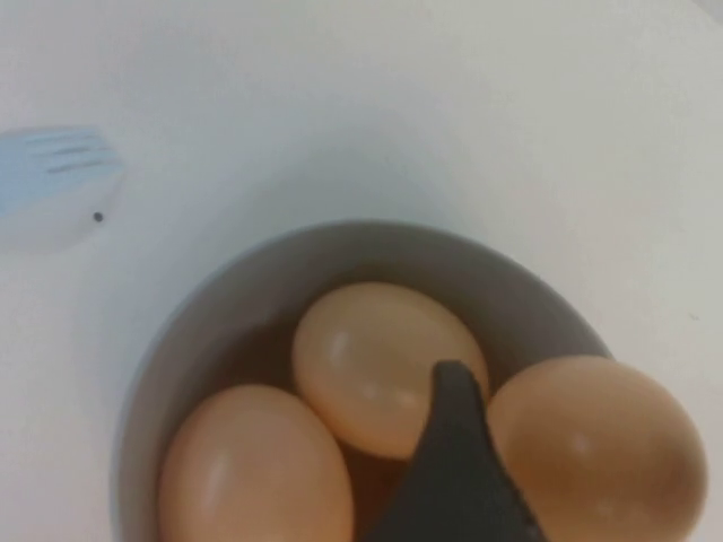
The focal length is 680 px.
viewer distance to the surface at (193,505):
15 cm
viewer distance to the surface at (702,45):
33 cm
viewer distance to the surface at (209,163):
24 cm
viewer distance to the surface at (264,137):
25 cm
